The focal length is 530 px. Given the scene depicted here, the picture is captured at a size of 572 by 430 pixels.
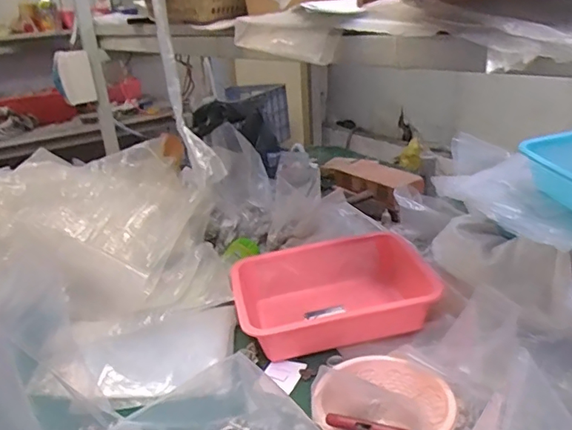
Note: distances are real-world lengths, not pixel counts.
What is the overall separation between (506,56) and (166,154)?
0.904m

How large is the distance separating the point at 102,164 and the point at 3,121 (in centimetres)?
148.0

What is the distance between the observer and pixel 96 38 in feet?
4.201

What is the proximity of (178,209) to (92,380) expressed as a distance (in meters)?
0.374

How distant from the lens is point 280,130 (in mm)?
2605

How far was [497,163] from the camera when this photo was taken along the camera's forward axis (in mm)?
955

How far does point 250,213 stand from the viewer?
3.870 ft

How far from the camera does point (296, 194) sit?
1028mm

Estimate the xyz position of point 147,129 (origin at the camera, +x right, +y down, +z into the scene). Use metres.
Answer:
(-0.671, -0.413, 2.544)

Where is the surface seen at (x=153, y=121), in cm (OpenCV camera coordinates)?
(-64.4, -45.4, 255.3)

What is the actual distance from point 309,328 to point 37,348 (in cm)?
39.7

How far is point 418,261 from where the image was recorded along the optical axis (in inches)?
34.09

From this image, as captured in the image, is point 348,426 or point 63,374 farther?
point 63,374

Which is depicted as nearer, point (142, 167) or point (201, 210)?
point (201, 210)

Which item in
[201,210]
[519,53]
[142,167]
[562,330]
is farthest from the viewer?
[142,167]

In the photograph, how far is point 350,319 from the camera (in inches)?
30.30

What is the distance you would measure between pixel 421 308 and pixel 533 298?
0.506 ft

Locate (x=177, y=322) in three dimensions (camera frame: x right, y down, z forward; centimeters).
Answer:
(-16.6, 16.5, 80.6)

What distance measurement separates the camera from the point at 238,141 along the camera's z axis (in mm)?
1073

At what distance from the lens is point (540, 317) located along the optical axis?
729 mm

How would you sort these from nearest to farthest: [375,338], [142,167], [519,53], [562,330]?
[519,53]
[562,330]
[375,338]
[142,167]

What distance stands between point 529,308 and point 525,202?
0.547ft

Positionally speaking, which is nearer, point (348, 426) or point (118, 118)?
point (348, 426)
